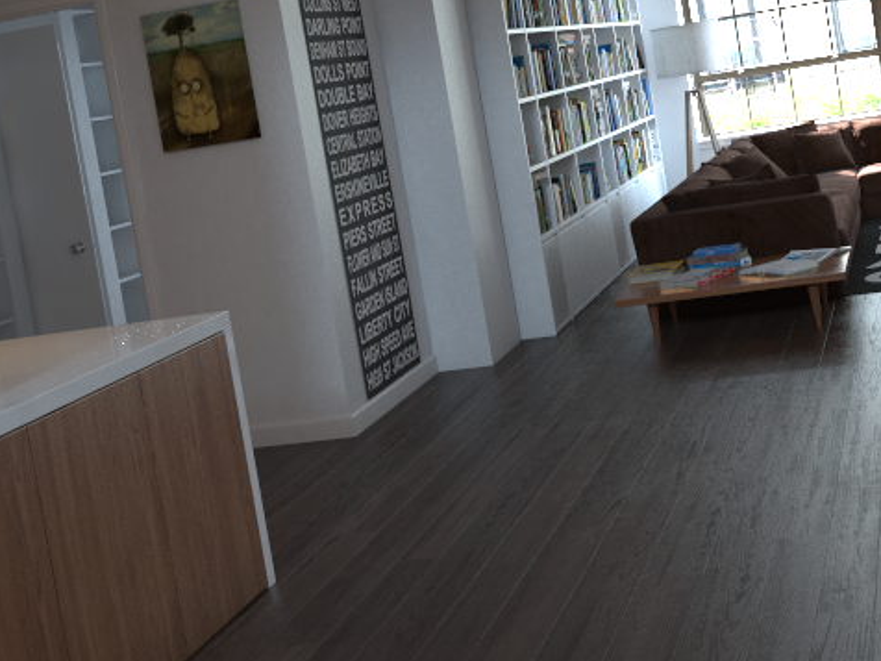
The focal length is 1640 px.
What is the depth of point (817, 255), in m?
8.252
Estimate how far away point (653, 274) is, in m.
8.458
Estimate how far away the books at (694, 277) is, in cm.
808.8
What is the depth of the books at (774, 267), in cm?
797.7
